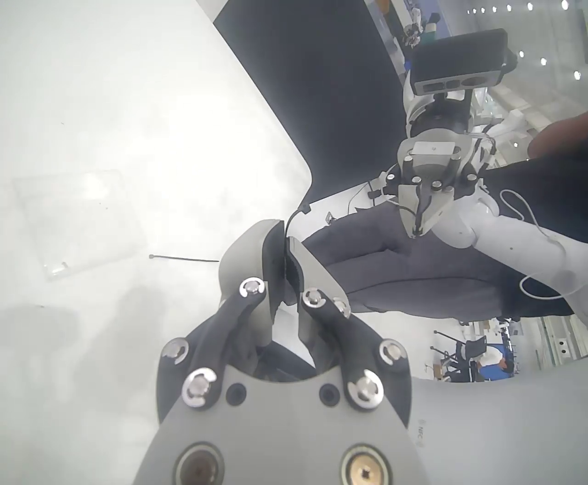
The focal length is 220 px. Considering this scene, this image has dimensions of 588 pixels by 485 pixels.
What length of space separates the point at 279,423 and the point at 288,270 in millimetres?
71

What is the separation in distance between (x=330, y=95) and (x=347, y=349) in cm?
80.0

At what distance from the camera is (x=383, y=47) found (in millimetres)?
560

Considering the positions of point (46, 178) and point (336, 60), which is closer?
point (46, 178)

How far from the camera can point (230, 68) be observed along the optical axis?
461 mm

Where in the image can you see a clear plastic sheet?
(78, 216)

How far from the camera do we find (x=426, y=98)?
0.254 m

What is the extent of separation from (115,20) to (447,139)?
0.498 metres

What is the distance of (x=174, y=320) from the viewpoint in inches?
11.17

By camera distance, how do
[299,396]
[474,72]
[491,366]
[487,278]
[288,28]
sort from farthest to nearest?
[491,366], [288,28], [487,278], [474,72], [299,396]

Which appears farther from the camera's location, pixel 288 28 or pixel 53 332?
pixel 288 28

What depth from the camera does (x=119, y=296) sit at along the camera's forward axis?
24.7 centimetres

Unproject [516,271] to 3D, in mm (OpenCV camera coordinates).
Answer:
(461, 59, 409)

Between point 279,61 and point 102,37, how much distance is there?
0.532 meters

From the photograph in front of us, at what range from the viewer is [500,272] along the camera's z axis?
44.1 cm

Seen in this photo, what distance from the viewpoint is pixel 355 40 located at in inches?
22.40

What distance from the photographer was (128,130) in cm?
29.0

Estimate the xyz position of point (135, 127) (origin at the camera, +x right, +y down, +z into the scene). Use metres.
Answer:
(-0.211, -0.160, 0.296)
